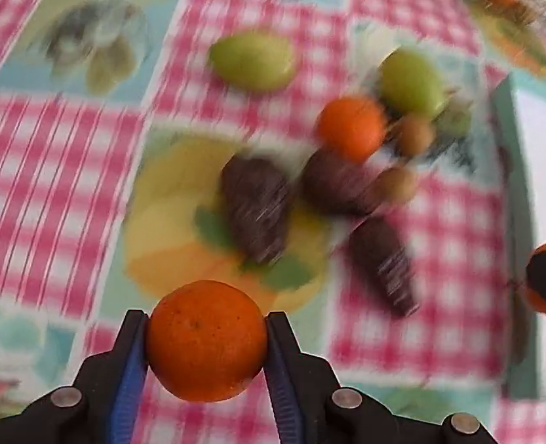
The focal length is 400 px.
What's the straight distance from point [514, 401] over to point [159, 38]? In cm, please. Leave out the unit.
33.4
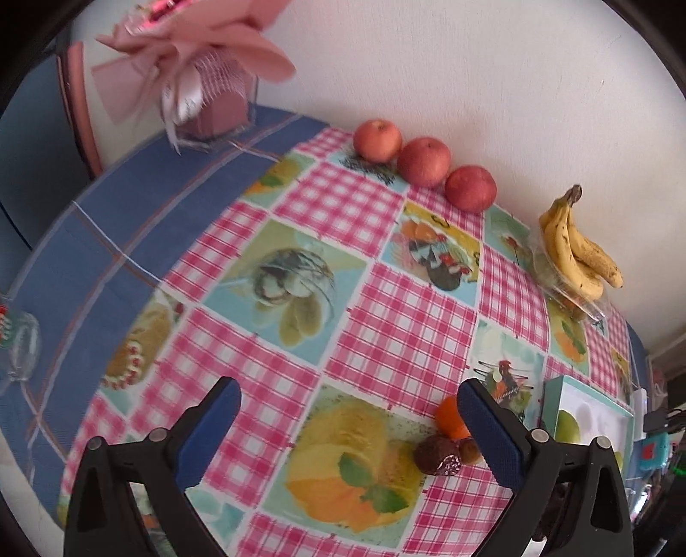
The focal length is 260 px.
What's the straight distance from point [549, 377] over to point [419, 351]? In cm, please. Leave out the unit.
18.8
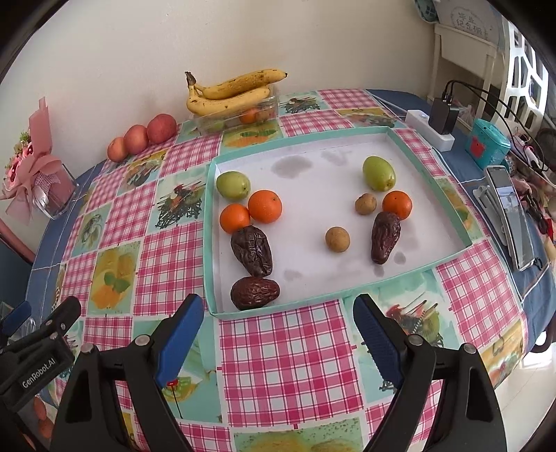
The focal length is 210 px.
What's the straight distance from point [156, 347] over to point [230, 345]? In cm, please. Leave out the unit.
13.4
